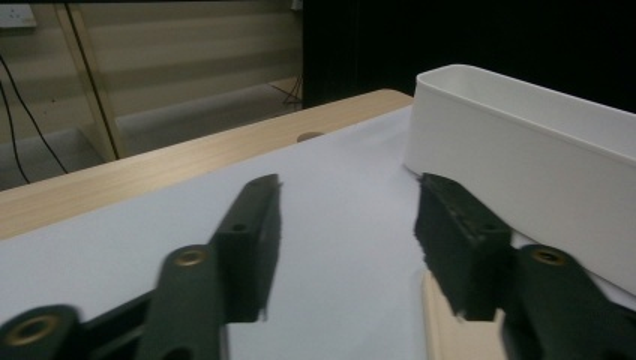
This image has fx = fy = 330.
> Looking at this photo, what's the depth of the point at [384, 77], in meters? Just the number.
1.28
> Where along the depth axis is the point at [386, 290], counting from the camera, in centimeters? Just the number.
22
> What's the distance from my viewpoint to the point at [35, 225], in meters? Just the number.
0.26
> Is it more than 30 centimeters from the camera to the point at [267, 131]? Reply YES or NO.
YES
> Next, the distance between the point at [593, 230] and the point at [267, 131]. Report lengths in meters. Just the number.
0.34
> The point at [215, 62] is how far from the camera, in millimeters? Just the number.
1407
